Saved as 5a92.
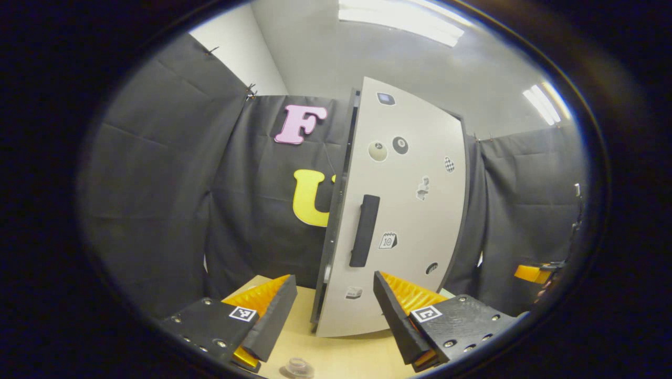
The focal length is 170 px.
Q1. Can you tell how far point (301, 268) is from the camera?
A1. roughly 81.0cm

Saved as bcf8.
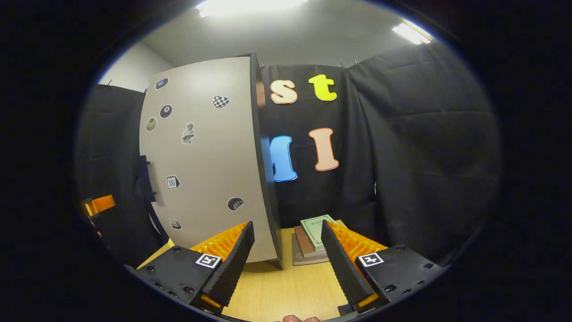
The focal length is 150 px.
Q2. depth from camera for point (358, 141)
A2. roughly 85.0cm

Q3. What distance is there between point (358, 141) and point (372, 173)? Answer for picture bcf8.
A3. roughly 26.0cm

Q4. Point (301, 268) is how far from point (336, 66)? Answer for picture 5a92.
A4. roughly 257.4cm

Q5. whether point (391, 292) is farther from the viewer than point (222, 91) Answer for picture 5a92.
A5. no

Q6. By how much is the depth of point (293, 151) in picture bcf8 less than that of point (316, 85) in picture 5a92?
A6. 132.9cm

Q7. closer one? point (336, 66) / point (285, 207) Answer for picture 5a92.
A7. point (285, 207)

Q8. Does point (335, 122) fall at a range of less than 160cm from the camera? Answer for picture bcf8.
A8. yes

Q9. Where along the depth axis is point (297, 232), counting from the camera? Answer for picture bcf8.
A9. roughly 61.4cm

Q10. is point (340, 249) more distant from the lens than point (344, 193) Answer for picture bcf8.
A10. no

